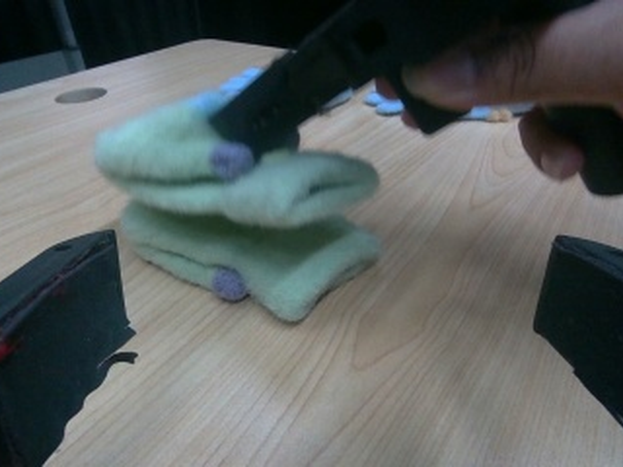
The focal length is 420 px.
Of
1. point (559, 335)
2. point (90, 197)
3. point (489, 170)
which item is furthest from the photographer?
point (489, 170)

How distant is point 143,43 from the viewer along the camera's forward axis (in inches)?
53.51

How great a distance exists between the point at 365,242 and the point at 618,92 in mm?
103

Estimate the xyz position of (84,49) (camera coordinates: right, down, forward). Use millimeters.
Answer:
(-828, -672, 1493)

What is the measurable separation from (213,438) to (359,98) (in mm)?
324

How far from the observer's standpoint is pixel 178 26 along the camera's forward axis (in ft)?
4.138

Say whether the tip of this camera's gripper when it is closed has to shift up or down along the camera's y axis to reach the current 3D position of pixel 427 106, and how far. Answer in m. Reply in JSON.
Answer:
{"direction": "up", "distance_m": 0.048}

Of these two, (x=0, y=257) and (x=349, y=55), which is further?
(x=0, y=257)

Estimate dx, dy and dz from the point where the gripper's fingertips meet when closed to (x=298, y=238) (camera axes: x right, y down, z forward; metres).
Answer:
(-0.010, -0.005, 0.073)

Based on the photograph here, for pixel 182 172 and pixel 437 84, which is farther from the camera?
pixel 182 172

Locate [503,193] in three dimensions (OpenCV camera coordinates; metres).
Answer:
(0.112, -0.023, 0.252)

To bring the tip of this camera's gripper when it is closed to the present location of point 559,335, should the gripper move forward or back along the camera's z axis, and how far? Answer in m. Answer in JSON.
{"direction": "back", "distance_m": 0.026}

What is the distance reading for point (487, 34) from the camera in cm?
11.4

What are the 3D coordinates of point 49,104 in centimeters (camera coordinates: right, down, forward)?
(-25.5, -12.6, 39.7)

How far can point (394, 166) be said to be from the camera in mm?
280

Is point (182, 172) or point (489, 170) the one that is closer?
point (182, 172)

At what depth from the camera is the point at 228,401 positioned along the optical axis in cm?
14.2

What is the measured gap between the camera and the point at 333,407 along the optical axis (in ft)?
0.463

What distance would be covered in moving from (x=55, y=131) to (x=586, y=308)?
1.255 feet

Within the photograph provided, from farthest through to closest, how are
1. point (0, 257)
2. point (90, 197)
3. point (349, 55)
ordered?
point (90, 197) → point (0, 257) → point (349, 55)

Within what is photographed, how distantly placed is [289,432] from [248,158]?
0.094 metres

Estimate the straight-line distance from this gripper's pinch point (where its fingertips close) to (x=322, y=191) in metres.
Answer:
0.048

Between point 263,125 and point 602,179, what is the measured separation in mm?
116

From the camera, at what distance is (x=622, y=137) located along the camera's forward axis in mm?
134

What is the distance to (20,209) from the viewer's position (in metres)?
0.241

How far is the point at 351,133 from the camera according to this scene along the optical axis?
32.4 centimetres

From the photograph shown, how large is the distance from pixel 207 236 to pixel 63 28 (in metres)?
1.712
